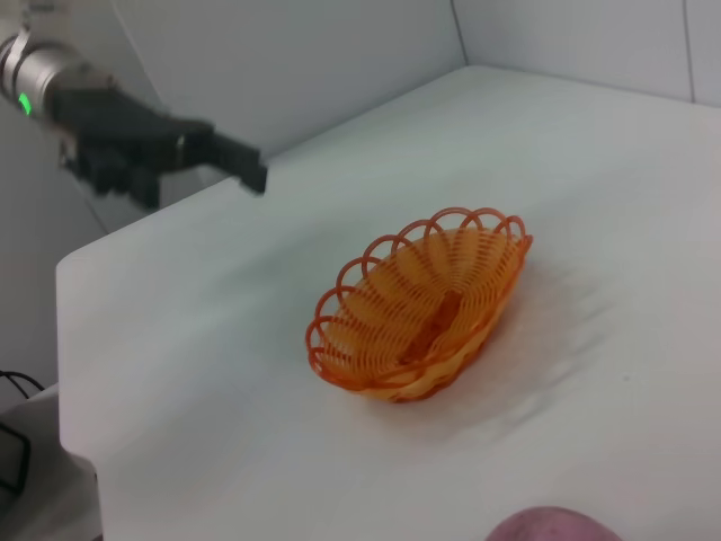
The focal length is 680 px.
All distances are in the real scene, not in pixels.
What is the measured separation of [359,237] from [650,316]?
0.282m

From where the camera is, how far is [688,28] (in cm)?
57.2

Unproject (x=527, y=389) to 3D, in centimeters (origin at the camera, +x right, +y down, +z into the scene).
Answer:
(8.9, 6.5, 38.1)

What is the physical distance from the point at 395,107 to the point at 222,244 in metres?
0.329

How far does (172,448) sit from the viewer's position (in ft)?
1.463

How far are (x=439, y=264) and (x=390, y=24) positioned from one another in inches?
20.24

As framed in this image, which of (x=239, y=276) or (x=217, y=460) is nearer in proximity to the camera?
(x=217, y=460)

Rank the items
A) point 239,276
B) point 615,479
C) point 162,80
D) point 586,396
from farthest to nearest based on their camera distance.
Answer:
point 162,80, point 239,276, point 586,396, point 615,479

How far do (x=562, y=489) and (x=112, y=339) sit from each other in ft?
1.416

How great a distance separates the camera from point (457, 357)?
385mm

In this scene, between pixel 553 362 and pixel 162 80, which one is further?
pixel 162 80

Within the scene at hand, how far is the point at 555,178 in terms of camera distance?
0.580m

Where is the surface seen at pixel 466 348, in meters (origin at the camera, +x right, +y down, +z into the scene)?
(0.056, 0.043, 0.387)

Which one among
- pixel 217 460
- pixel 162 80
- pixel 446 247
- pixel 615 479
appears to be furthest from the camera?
pixel 162 80

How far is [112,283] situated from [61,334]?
0.084m

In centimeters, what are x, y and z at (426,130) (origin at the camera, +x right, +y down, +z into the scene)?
(6.7, -16.5, 79.1)

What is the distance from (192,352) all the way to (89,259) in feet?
1.087

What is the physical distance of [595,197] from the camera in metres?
0.530

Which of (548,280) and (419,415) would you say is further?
(548,280)

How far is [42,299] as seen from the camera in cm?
117.9

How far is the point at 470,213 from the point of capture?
1.566ft

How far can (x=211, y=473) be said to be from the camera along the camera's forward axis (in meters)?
0.411

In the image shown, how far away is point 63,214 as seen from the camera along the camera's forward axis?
1.144 m
